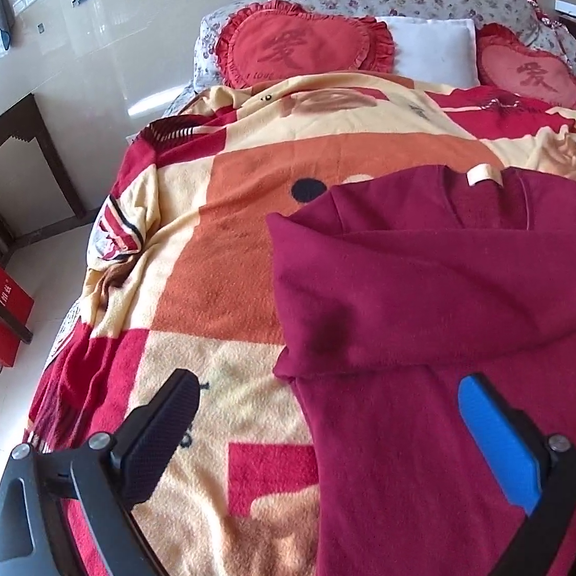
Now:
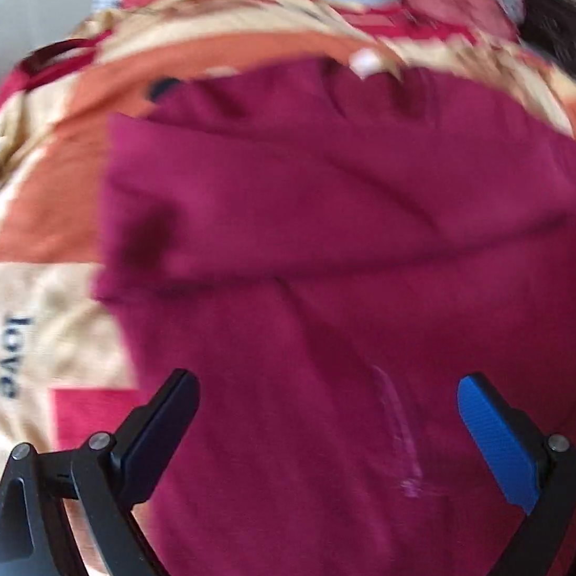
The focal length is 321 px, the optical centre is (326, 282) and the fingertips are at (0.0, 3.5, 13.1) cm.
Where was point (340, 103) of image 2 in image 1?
[459, 213]
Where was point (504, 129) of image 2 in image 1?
out of view
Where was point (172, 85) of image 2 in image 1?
[317, 188]
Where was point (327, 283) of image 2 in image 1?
[460, 368]
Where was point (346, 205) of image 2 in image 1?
[473, 309]
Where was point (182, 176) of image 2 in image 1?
[353, 285]
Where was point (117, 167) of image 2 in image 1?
[293, 270]
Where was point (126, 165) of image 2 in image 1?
[303, 271]
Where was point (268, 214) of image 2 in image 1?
[420, 318]
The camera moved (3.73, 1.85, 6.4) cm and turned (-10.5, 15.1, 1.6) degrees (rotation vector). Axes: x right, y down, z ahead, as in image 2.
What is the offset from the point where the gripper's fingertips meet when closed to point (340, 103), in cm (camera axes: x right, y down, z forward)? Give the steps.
Same point in image 1: (459, 213)
Lens distortion: too large to triangulate
Estimated depth ≈ 22.1 cm
Right of the camera ≈ 1.1 cm
Down from the camera ≈ -13.8 cm
Offset = (right, down, depth) − fingertips = (1.1, -13.8, 22.1) − (0.0, 3.5, 13.1) = (1.1, -17.3, 9.0) cm
Between the fingers? no
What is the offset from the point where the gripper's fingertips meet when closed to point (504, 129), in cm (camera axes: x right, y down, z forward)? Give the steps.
Same point in image 1: out of view, so can't triangulate
Estimated depth ≈ 24.0 cm
Right of the camera ≈ 16.6 cm
Down from the camera ≈ -14.2 cm
Offset = (right, down, depth) − fingertips = (16.6, -14.2, 24.0) − (0.0, 3.5, 13.1) = (16.6, -17.7, 10.9) cm
Between the fingers? no
